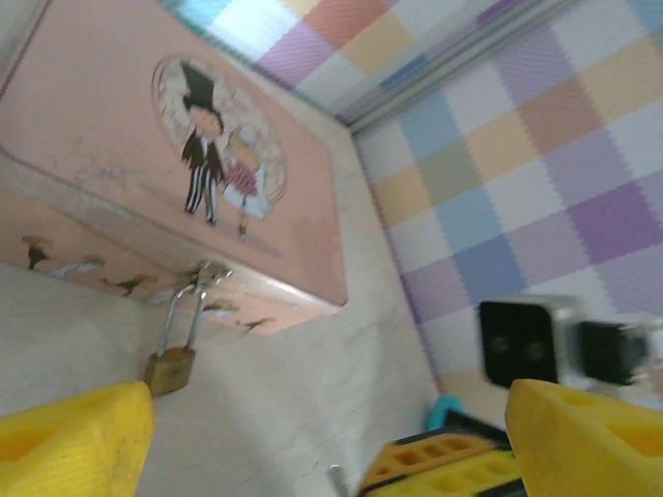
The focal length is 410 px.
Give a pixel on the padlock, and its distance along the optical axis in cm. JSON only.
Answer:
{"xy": [172, 370], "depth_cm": 24.9}

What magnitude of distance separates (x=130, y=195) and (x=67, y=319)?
9.3 cm

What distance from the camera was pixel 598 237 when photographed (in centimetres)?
55.4

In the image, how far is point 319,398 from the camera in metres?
0.38

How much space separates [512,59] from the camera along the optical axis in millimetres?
632

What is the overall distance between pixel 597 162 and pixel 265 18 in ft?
1.59

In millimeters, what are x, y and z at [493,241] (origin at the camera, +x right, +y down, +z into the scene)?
(261, -13, 630)

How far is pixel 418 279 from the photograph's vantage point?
27.35 inches

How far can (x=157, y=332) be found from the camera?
0.28 metres

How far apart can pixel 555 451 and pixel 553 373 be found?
0.10 meters

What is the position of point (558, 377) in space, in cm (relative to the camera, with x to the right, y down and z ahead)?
(9.4, 5.2, 16.3)

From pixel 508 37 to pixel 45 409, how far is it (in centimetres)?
73.5

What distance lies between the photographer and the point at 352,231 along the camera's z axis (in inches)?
22.78

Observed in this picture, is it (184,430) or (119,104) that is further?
(184,430)

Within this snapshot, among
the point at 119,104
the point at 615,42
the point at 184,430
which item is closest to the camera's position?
the point at 119,104

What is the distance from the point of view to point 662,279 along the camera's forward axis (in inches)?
20.18

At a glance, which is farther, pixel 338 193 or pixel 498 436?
pixel 338 193

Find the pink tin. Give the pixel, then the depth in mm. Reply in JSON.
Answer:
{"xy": [114, 134], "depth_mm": 203}

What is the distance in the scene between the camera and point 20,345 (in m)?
0.21
